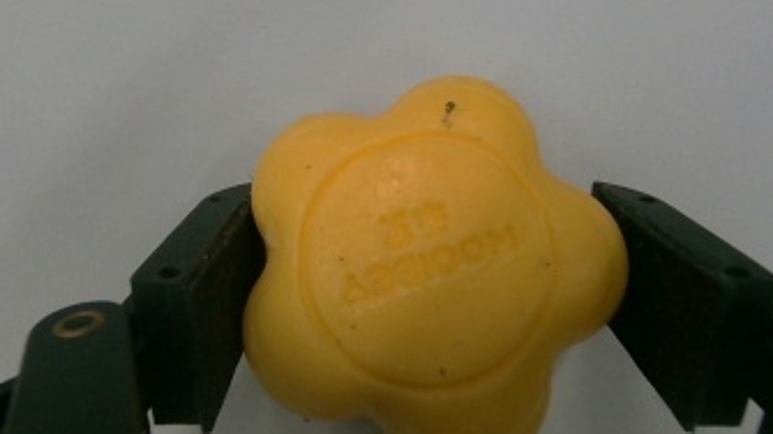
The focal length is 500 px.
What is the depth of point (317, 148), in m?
0.071
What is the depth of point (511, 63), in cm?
11.8
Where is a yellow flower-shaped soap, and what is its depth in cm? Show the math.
Pixel: (444, 273)
Edge pixels: (321, 416), (519, 107)
Size in the image = sqrt((519 - 321)**2 + (416 - 107)**2) = 367 px
True size ~ 5.1 cm
Distance from the camera = focal length * true size / size in the image = 500 * 5.1 / 367 = 6.9 cm
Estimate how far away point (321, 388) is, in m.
0.064
